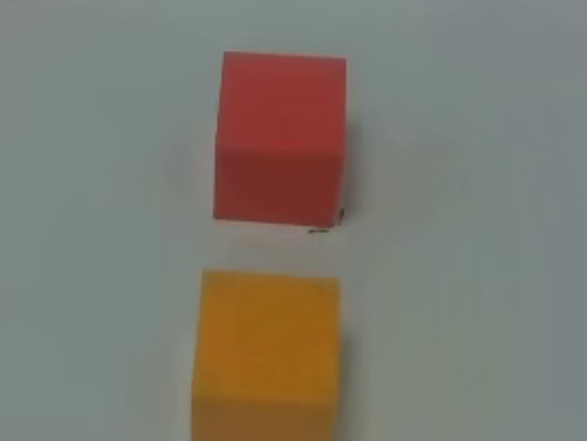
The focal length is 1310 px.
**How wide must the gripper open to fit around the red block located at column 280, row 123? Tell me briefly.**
Best guess: 4.0 cm.

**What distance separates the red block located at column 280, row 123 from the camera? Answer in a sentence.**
The camera is 41.3 cm from the red block located at column 280, row 123.

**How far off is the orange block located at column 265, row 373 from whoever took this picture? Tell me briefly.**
36.4 cm from the camera.

